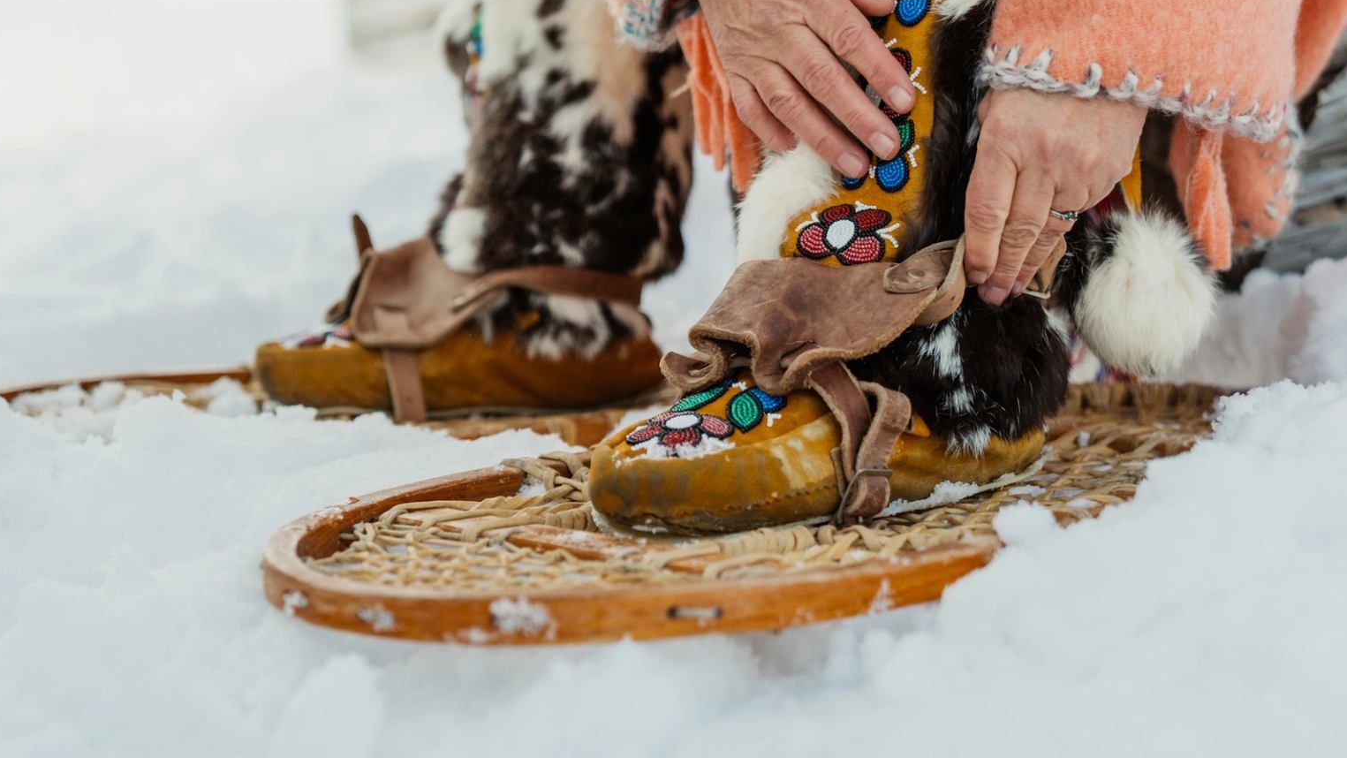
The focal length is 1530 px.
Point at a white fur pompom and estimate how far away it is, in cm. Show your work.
Position in the image: (1146, 297)
Endpoints: (1133, 372), (1159, 213)
Apparent size = sqrt((1159 - 1133)^2 + (372 - 213)^2) = 161 px
True size ≈ 8.0 cm
Depth = focal length * true size / apparent size = 1530 * 8.0 / 161 = 76.0 cm
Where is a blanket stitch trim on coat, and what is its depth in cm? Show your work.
Position in the image: (1130, 92)
Endpoints: (984, 65), (1279, 126)
Apparent size = sqrt((1279 - 984)^2 + (126 - 65)^2) = 301 px
True size ≈ 13.7 cm
Depth = focal length * true size / apparent size = 1530 * 13.7 / 301 = 69.6 cm
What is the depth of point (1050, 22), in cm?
68.7
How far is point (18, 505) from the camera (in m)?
0.746
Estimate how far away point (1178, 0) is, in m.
0.678
